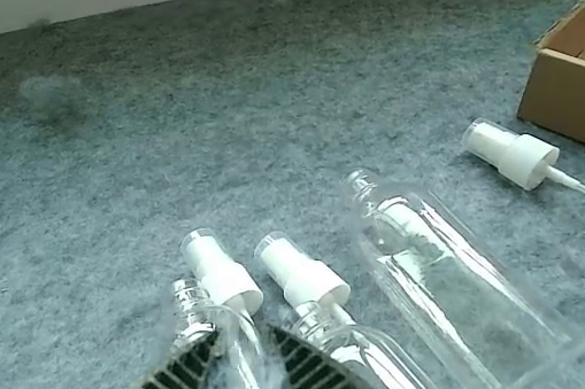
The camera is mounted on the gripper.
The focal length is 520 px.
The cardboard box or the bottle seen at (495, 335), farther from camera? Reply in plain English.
My answer is the cardboard box.

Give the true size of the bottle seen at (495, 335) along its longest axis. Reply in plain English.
It's about 0.131 meters long.

